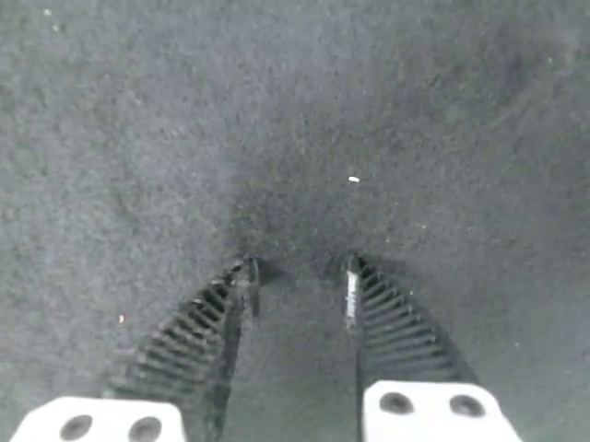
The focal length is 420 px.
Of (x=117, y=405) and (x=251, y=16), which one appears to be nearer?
(x=117, y=405)

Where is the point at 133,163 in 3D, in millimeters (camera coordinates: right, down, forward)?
(-40, -13, 106)

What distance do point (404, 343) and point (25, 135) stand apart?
10.1 centimetres

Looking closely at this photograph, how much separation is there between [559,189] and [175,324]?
0.355 feet

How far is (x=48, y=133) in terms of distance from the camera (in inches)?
4.04

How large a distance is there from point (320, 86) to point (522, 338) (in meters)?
0.103

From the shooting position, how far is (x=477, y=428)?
70 millimetres

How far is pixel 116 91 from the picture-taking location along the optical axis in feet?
0.329

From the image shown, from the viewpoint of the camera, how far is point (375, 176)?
112mm

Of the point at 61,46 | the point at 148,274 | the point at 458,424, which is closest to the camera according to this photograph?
the point at 458,424

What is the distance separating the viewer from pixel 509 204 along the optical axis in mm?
118

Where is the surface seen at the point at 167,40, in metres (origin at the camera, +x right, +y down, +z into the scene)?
(-0.028, -0.040, 0.097)

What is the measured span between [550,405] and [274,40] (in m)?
0.152

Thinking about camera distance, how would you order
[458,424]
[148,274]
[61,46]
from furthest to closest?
[148,274] → [61,46] → [458,424]

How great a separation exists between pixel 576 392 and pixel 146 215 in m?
0.156

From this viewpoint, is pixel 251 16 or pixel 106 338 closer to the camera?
pixel 251 16

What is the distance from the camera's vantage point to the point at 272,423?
140 mm

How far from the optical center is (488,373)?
140 millimetres

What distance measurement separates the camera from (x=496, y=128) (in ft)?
0.359

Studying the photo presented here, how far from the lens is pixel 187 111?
10.3 centimetres

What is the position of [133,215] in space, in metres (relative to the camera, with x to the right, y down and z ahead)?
(-0.042, 0.000, 0.111)
